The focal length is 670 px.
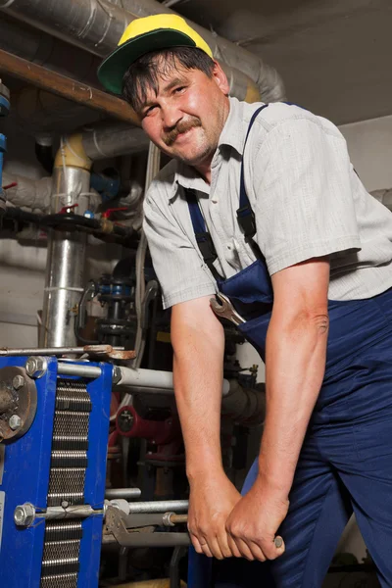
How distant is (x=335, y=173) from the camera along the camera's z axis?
1237 millimetres

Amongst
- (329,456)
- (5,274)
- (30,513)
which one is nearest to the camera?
(30,513)

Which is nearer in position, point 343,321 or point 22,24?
point 343,321

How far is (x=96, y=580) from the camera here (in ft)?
4.06

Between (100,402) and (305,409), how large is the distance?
1.28 feet

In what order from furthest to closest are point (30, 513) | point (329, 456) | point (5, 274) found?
1. point (5, 274)
2. point (329, 456)
3. point (30, 513)

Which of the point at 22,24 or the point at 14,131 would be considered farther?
the point at 14,131

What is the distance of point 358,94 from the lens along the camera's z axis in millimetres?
3535

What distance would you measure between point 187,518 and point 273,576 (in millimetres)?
292

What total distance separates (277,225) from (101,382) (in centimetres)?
45

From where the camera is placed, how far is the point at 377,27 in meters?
2.89

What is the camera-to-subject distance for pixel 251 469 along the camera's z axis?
62.1 inches

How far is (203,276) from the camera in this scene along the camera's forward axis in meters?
1.55

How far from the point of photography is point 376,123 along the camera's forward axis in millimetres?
3736

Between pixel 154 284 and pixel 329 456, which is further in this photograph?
pixel 154 284

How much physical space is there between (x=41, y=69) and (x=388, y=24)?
1583mm

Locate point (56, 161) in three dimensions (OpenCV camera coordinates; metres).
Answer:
(-0.67, -0.64, 3.23)

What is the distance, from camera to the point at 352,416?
1.33 metres

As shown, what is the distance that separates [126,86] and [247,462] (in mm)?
2658

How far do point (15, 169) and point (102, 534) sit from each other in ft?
8.51

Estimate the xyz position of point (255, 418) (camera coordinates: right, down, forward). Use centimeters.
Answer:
(25, 52, 281)

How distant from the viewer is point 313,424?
1400 mm

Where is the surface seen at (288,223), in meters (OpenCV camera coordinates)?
(0.16, -0.12, 1.17)
